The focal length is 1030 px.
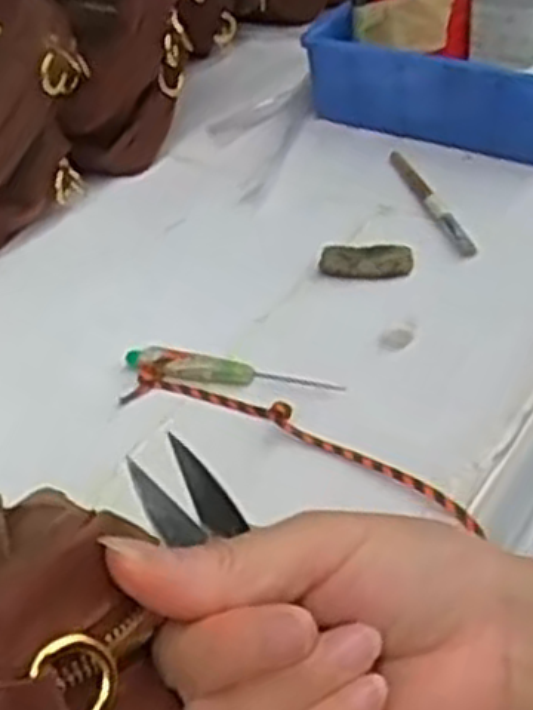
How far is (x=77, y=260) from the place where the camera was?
0.630 metres

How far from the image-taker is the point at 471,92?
68.2 centimetres

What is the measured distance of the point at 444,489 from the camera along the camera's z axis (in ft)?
1.484

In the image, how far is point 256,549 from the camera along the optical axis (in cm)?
26.2

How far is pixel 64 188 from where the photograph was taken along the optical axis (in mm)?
675

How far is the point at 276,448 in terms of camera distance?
0.490 meters

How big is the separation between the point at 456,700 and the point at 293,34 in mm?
696

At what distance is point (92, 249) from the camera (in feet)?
2.091

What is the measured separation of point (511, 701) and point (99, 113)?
52.2 centimetres

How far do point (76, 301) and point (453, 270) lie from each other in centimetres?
21.8

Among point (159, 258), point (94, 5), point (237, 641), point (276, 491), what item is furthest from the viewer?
point (94, 5)

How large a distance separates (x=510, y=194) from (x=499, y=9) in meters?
0.146

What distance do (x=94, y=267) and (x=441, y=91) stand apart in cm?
26.1

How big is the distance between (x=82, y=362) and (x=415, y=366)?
0.178 m

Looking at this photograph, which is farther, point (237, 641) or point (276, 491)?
point (276, 491)

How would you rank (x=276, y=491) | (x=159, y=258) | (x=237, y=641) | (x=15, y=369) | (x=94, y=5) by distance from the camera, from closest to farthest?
(x=237, y=641) → (x=276, y=491) → (x=15, y=369) → (x=159, y=258) → (x=94, y=5)

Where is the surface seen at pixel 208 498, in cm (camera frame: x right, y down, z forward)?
(-1.6, 4.0, 28.5)

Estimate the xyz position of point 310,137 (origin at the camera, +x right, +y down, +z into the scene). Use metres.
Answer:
(0.032, -0.156, 0.743)

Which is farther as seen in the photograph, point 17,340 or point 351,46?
point 351,46

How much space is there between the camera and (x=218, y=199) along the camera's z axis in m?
0.667

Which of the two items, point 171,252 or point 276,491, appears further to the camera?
point 171,252

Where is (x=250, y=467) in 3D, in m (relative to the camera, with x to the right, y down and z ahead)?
(-0.007, 0.053, 0.490)

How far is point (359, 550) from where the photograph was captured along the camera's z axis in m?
0.267
